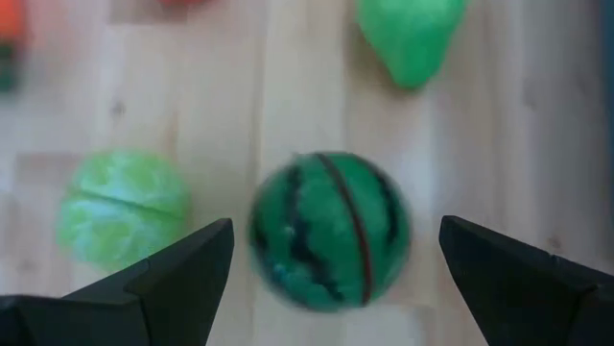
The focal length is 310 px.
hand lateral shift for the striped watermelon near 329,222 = left by 4 mm
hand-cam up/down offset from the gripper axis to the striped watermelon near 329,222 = up by 8 mm
